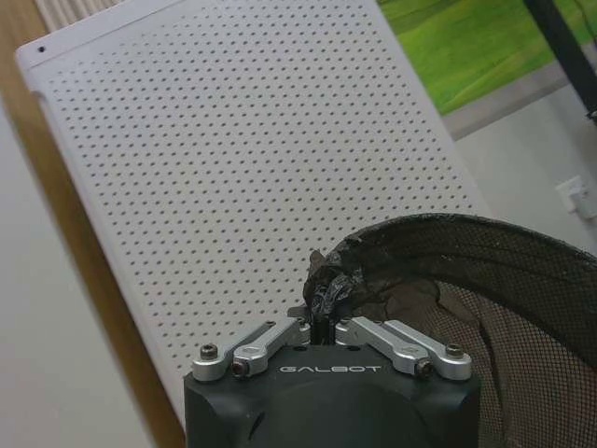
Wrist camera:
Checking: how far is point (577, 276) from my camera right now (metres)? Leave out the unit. 0.263
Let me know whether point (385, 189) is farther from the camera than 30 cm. Yes.
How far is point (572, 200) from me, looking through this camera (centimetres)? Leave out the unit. 106.0
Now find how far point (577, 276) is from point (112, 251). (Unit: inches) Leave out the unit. 20.4
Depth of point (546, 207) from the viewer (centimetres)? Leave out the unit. 107.0
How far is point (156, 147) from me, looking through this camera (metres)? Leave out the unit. 0.518
